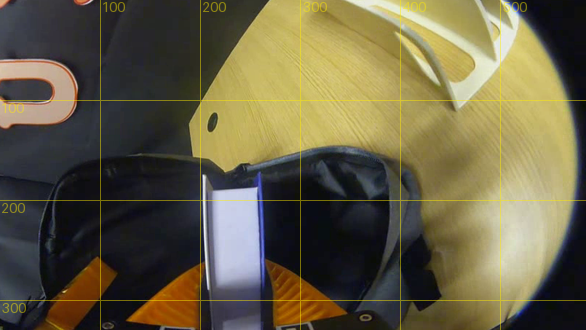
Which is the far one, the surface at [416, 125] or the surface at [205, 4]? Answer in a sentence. Of the surface at [416, 125] and the surface at [205, 4], the camera is farther from the surface at [205, 4].
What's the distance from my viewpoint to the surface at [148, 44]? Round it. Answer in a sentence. The surface at [148, 44] sits 16 inches from the camera.
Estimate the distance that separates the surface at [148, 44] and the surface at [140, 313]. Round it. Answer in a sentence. The actual distance between the surface at [148, 44] and the surface at [140, 313] is close to 24 inches.
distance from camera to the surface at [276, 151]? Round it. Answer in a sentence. Looking through the camera, the surface at [276, 151] is about 15 inches away.
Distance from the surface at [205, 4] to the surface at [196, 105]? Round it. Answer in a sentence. The distance separating the surface at [196, 105] and the surface at [205, 4] is roughly 14 inches.
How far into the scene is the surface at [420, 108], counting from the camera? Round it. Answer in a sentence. The range from the camera to the surface at [420, 108] is 9 inches.
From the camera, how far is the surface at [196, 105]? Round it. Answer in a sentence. The camera sees the surface at [196, 105] at a depth of 26 inches.
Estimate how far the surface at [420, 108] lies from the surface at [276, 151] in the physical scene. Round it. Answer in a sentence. The distance separating the surface at [276, 151] and the surface at [420, 108] is roughly 10 inches.
